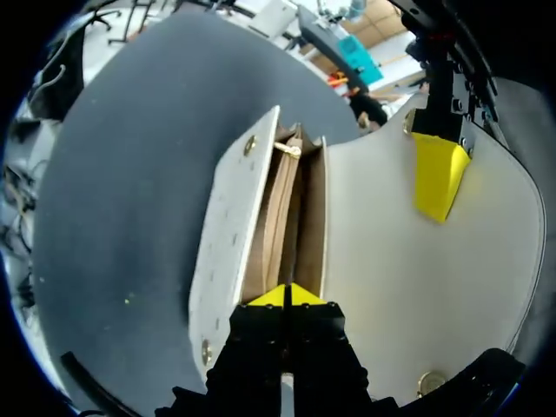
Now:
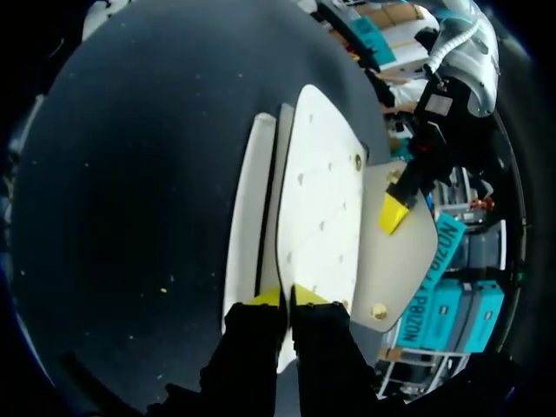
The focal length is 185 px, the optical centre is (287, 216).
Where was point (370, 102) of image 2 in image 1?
[343, 129]
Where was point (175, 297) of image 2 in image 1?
[133, 306]
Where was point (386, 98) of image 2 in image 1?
[379, 117]
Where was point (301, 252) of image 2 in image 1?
[201, 288]
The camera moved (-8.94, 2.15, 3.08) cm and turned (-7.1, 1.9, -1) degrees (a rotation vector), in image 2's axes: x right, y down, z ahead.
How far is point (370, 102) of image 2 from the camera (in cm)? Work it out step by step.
Same point in image 1: (343, 129)
Lens distortion: too large to triangulate
Depth by eye ≈ 43.3 cm
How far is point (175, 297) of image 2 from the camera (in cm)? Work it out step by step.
Same point in image 1: (133, 306)
Lens distortion: too large to triangulate
Depth by eye ≈ 9.5 cm
